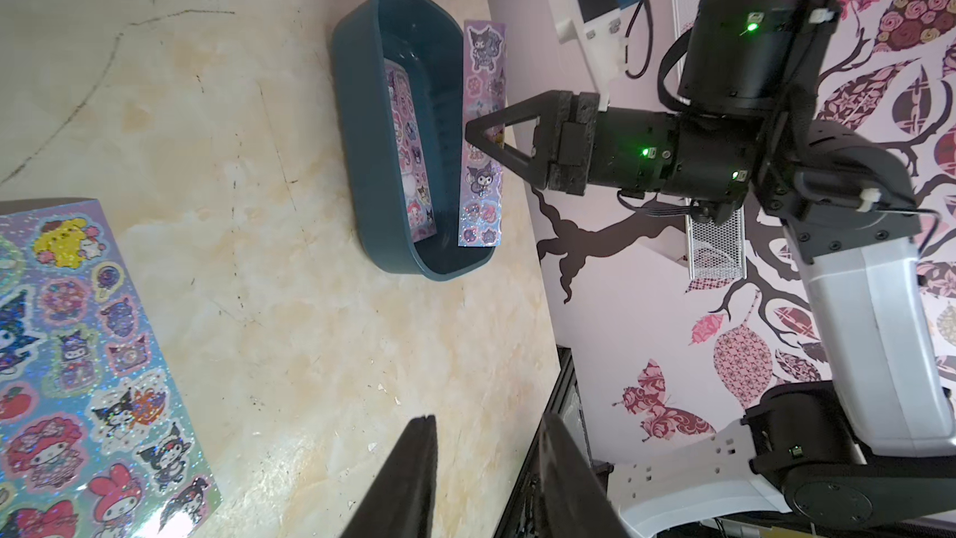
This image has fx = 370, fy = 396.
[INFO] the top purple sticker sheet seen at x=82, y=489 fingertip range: 20 centimetres
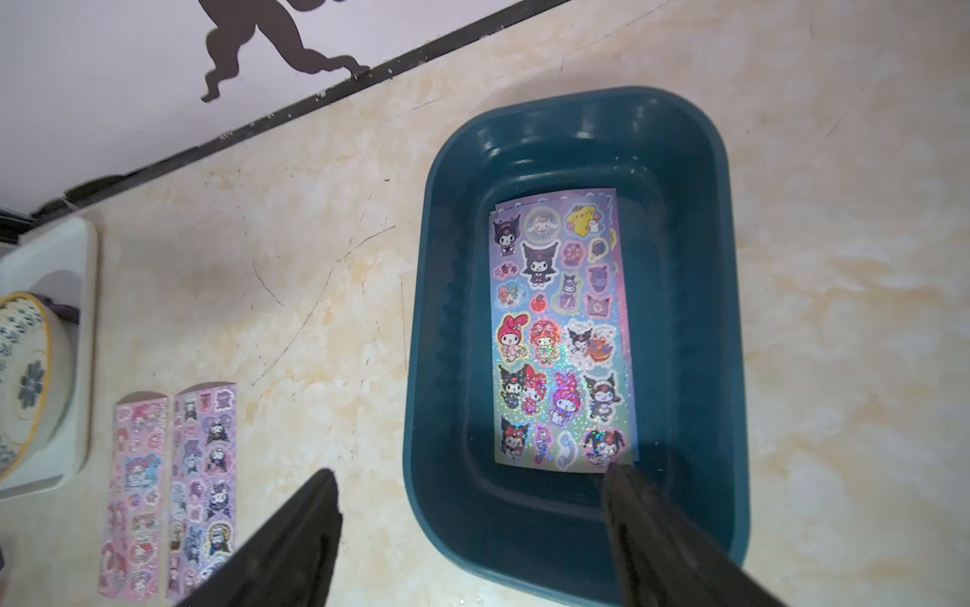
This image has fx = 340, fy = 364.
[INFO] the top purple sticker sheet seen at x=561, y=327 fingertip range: 15 centimetres
